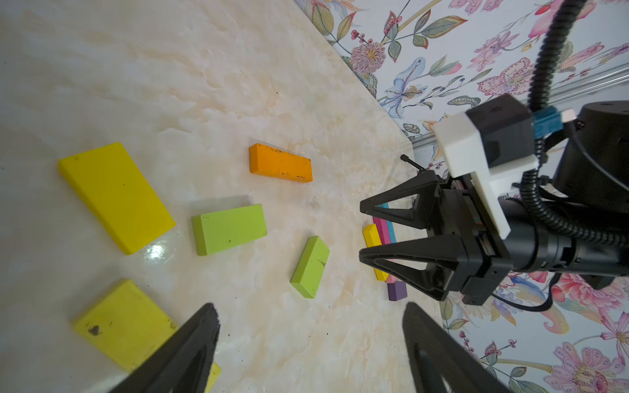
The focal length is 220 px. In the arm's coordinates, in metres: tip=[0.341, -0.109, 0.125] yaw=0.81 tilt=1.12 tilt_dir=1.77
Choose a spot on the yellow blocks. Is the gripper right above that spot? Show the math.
Yellow blocks: pixel (115, 196)
Spot straight below the gripper: (194, 301)
Error right in the picture ≈ -0.063 m
Error up in the picture ≈ 0.057 m
Picture right, in the arm's axes = (cos(yaw), sin(yaw)) = (cos(0.81), sin(0.81)) = (0.689, 0.724)
Picture up, in the arm's axes = (-sin(yaw), cos(yaw)) = (-0.724, 0.689)
Move = error right × picture right + error up × picture up = -0.063 × (0.689, 0.724) + 0.057 × (-0.724, 0.689) = (-0.085, -0.006) m
New position = tip + move = (0.341, -0.109) + (-0.085, -0.006) = (0.256, -0.115) m
Length of the move = √((-0.085)² + (-0.006)²) = 0.085 m
Lined up (within 0.02 m)? 0.085 ≥ 0.02, so no
